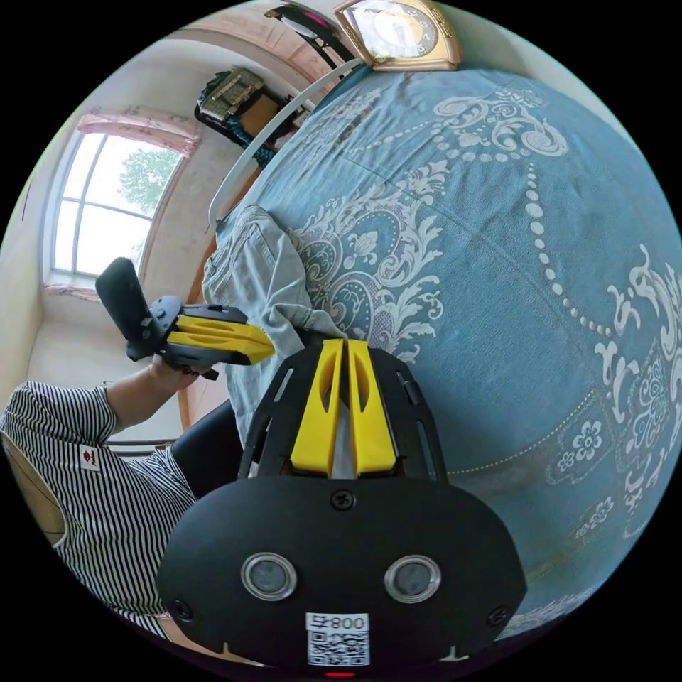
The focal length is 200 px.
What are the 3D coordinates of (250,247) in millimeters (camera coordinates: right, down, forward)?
(-200, -209, 366)

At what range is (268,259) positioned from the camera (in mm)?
341

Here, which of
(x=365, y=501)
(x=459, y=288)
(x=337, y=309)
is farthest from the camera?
(x=337, y=309)

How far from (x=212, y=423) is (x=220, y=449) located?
69mm

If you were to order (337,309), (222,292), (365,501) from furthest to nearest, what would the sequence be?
1. (222,292)
2. (337,309)
3. (365,501)

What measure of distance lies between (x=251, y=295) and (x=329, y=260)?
0.194m

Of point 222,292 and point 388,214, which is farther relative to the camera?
point 222,292

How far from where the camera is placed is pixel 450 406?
0.192 m

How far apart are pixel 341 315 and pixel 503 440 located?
25.9 cm

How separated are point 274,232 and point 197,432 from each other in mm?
531

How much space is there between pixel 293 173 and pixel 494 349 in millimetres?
643

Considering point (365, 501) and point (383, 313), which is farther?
point (383, 313)

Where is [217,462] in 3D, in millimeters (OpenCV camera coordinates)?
(-327, 296, 398)

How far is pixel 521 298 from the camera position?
0.505ft

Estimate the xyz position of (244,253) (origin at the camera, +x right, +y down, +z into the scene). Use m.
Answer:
(-0.225, -0.209, 0.388)

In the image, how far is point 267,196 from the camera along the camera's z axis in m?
0.499

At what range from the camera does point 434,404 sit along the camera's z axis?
7.98 inches

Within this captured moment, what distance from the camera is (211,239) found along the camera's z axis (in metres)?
2.629

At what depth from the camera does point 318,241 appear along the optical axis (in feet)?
1.098

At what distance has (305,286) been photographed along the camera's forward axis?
13.32 inches

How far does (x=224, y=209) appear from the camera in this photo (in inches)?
92.88

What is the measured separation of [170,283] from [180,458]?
3.903m
